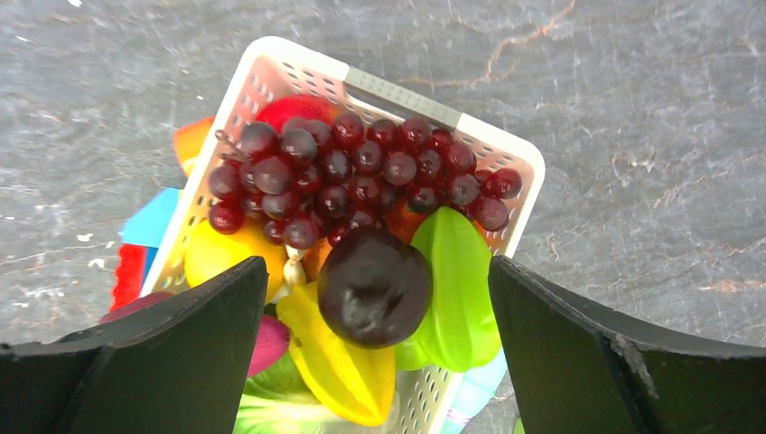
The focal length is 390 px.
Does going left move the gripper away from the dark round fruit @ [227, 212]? no
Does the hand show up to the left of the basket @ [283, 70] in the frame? no
